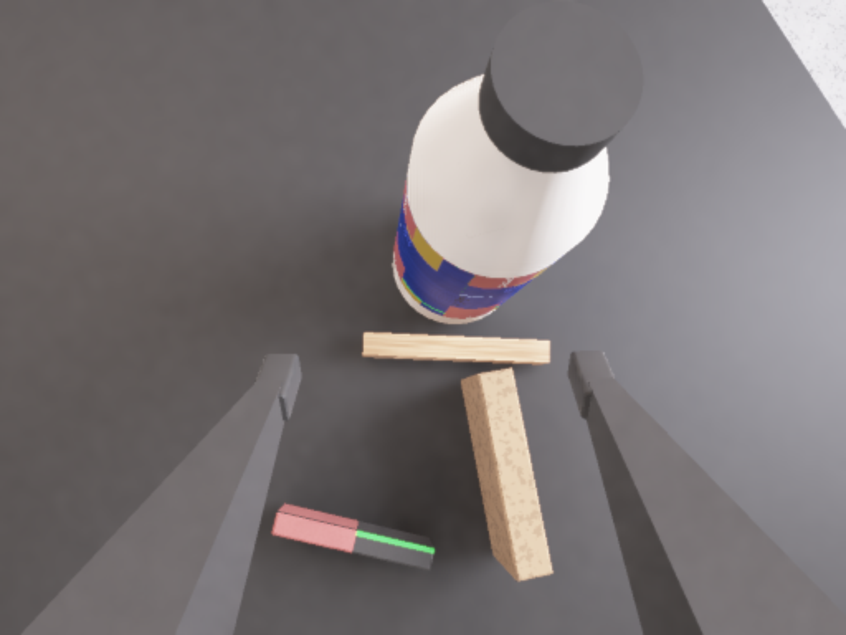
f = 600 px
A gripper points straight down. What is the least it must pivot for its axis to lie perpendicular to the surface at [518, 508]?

~0°

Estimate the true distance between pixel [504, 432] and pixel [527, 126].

~12.5 cm

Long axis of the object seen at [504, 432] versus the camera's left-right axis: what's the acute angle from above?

~80°

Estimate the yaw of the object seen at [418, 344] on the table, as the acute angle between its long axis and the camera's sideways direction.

~2°

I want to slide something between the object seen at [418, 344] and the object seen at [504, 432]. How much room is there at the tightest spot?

~0.5 cm

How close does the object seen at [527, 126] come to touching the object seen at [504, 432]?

~2.3 cm

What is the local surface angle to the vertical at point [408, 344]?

~90°

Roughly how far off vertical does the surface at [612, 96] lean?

~90°

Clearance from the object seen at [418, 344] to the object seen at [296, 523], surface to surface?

~6.4 cm

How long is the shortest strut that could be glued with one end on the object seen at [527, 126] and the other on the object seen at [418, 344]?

~0.7 cm

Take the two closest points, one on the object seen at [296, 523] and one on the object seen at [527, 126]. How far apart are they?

~8.6 cm

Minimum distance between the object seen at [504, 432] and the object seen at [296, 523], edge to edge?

~2.4 cm

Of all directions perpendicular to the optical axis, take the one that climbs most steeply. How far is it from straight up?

~79°

